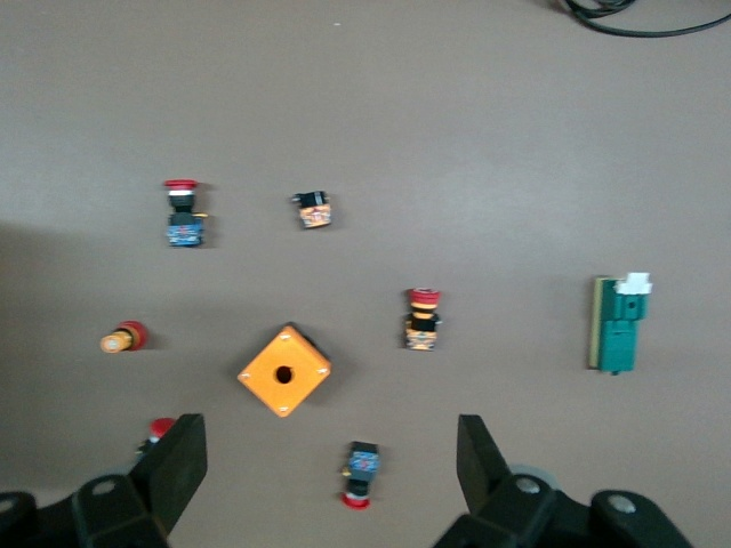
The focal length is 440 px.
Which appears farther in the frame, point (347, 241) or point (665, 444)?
point (665, 444)

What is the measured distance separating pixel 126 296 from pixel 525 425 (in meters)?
0.548

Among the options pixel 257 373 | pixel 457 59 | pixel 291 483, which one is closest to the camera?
pixel 257 373

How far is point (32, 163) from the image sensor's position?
0.529 m

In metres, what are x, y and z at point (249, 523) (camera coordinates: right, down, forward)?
(-0.160, 0.329, 0.590)

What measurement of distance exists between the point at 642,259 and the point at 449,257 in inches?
10.22

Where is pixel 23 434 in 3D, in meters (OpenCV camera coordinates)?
(-0.442, 0.199, 0.562)

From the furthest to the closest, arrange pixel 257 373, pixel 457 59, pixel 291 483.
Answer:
pixel 291 483 > pixel 457 59 > pixel 257 373

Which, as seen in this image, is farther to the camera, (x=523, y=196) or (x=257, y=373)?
(x=523, y=196)

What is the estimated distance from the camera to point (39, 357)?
0.553 meters

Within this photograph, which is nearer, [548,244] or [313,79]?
[313,79]

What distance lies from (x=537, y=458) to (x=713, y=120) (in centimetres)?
50.0

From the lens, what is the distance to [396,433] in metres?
0.588

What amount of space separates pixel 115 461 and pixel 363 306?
15.03 inches

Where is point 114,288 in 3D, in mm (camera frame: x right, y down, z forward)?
(-318, 12, 549)

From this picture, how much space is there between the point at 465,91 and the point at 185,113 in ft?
1.127

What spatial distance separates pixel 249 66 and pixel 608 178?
1.549ft

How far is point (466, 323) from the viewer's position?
1.896ft

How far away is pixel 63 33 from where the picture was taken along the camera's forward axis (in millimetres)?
517

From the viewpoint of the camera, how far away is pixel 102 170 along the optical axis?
1.753ft

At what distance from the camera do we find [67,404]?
56.1 centimetres

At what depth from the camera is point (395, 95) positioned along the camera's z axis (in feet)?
1.783

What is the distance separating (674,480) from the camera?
61.7cm
